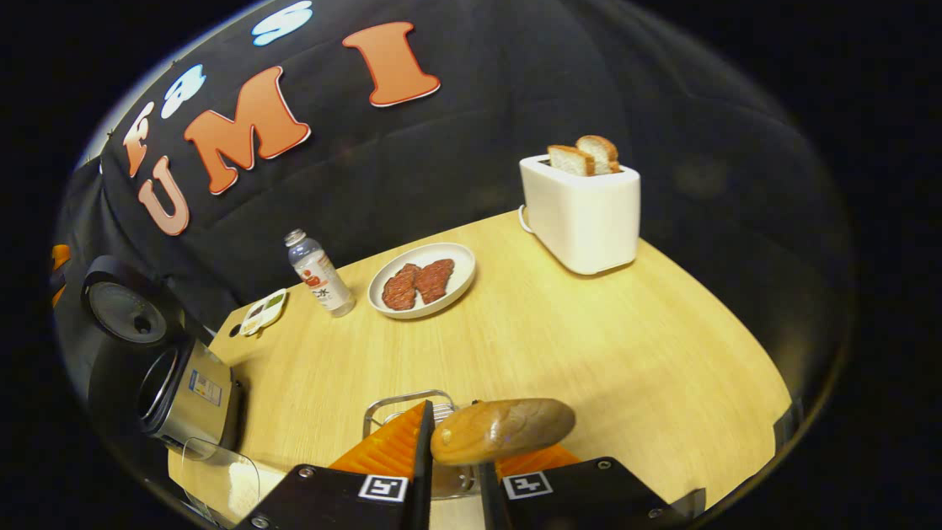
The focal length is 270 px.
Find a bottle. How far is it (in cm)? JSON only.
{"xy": [313, 266], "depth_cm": 41.7}
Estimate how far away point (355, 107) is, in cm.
44.3
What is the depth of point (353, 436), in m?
0.253
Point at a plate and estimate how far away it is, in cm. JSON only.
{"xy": [433, 252], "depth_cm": 51.6}
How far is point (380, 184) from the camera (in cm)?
57.3
